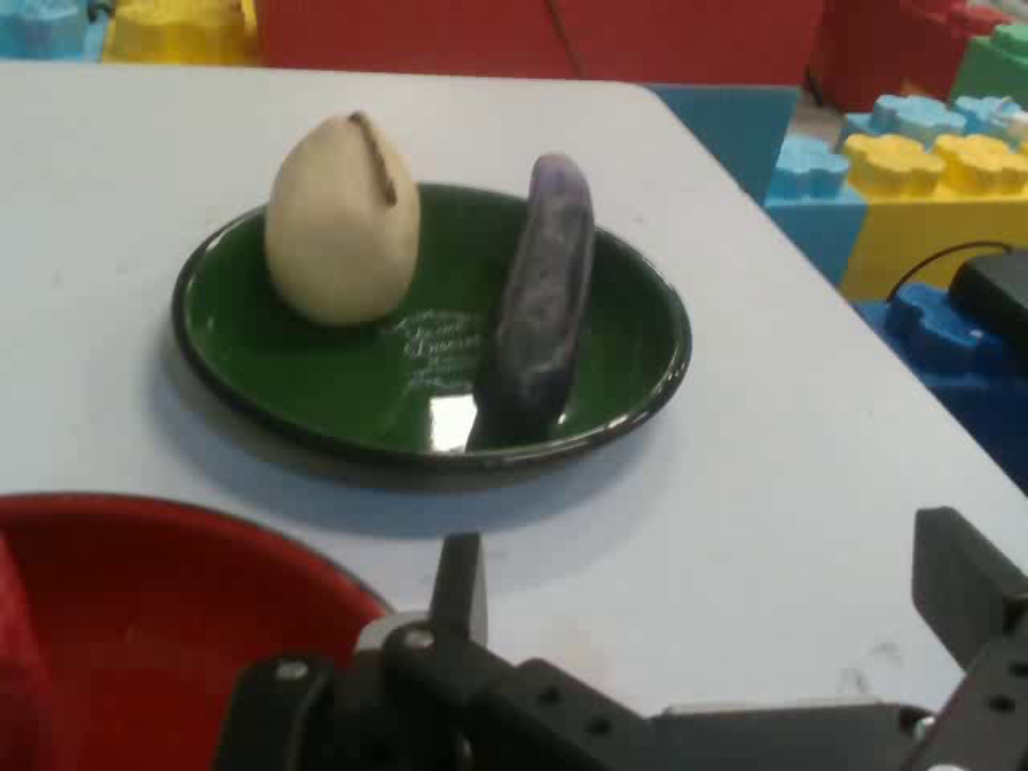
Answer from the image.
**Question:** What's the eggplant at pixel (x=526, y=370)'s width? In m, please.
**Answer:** 0.036 m

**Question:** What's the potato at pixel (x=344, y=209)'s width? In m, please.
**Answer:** 0.065 m

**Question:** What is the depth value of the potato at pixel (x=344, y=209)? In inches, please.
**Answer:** 16.0 in

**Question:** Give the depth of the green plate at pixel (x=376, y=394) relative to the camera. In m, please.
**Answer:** 0.418 m

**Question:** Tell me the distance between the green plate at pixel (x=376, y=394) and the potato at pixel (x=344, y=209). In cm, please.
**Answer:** 7.9 cm

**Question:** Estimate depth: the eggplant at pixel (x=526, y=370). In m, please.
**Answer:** 0.390 m

